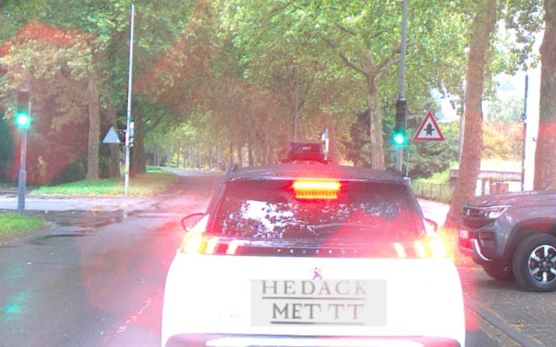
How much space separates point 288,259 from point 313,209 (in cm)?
29

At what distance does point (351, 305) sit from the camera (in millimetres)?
5929

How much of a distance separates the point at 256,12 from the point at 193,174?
4057cm

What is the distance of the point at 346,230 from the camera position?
5.98 metres

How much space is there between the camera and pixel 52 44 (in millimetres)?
55610

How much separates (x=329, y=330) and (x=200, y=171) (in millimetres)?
1081

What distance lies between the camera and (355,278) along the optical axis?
5.95m

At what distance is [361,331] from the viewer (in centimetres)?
595

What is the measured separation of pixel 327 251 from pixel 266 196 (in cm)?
44

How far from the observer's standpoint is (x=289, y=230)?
5.99 meters

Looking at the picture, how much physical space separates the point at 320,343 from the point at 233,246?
2.23 ft

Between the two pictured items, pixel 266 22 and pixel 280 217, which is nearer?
pixel 280 217

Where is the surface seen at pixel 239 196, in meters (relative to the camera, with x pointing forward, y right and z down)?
(6.13, -0.21, 0.12)

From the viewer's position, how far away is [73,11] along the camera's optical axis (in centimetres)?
5658

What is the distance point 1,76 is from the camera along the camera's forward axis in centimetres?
6180

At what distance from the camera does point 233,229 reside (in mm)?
6004

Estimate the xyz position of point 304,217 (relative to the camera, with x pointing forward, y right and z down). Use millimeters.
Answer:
(5966, 143, 228)

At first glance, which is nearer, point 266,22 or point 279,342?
point 279,342

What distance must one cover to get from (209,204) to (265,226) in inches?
12.6

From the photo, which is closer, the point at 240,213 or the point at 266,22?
the point at 240,213

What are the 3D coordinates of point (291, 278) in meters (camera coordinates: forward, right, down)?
(5.94, 0.07, 0.54)
